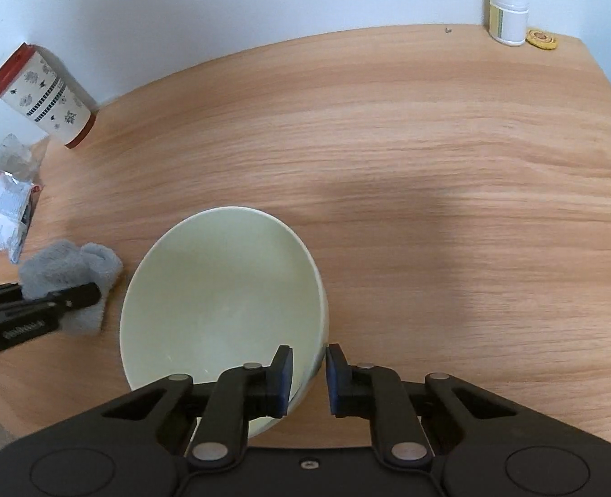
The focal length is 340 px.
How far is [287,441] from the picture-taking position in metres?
0.178

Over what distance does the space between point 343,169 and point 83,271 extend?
0.215m

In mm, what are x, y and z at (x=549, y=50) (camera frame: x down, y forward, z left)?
(-207, 230, -240)

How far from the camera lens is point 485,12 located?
250mm

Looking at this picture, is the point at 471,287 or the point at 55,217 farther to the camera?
the point at 55,217

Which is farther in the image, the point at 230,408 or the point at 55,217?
the point at 55,217

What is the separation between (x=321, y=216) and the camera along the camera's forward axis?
0.229 m

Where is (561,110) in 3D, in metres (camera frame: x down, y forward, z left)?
(-0.121, 0.205, -0.209)

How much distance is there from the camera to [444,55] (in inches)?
10.19

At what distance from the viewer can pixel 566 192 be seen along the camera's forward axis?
182mm

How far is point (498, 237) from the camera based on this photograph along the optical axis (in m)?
0.187

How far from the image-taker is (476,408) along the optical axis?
0.072 metres

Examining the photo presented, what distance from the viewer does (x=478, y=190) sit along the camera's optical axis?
20.2cm

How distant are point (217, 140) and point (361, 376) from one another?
25.7 centimetres

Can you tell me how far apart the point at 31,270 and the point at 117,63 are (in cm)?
30.3

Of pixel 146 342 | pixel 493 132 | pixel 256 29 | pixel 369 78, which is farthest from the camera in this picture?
pixel 256 29

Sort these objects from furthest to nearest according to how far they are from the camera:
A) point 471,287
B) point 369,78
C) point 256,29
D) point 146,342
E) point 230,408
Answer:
1. point 256,29
2. point 369,78
3. point 471,287
4. point 146,342
5. point 230,408

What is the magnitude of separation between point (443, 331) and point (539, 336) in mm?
60

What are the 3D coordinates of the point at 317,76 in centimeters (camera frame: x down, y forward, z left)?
(-16.2, 28.9, -1.0)

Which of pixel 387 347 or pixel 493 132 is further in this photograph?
pixel 493 132

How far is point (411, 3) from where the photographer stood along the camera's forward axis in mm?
265

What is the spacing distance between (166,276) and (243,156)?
5.53 inches

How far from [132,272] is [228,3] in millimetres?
288
